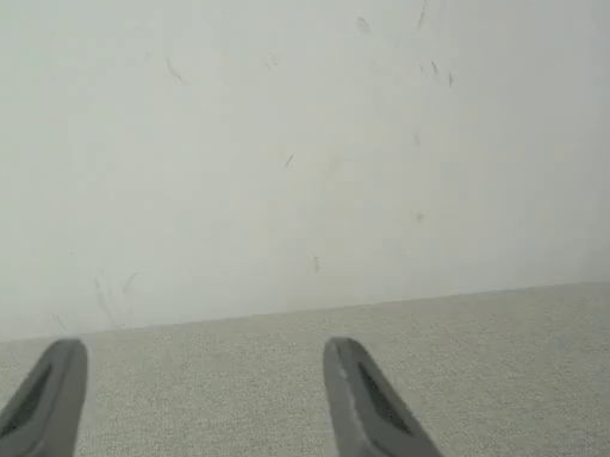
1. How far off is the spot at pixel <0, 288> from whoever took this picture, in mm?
652 mm
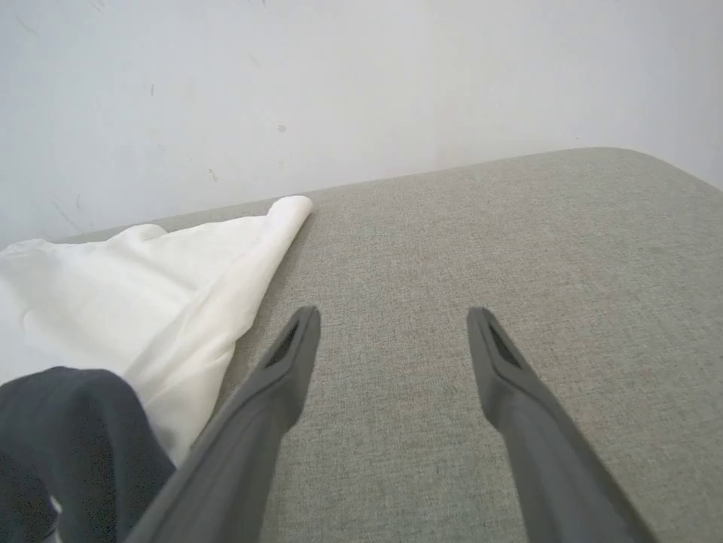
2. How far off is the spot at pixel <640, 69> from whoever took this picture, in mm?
478 mm
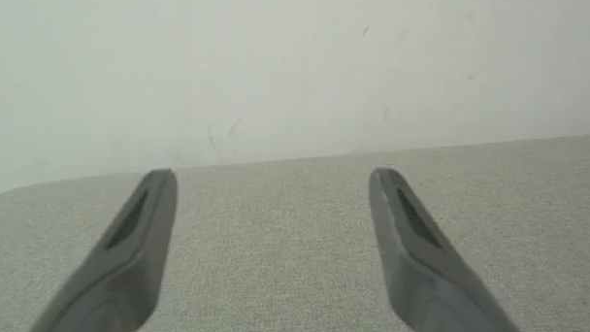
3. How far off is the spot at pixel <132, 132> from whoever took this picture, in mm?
713 mm
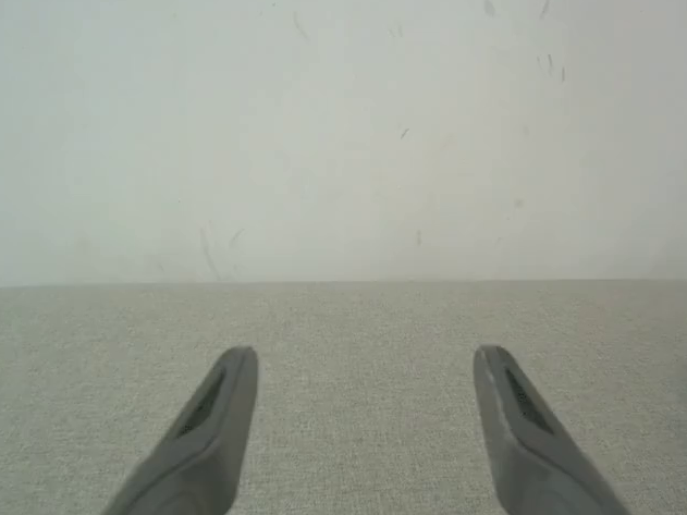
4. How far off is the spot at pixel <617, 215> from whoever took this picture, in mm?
686 mm
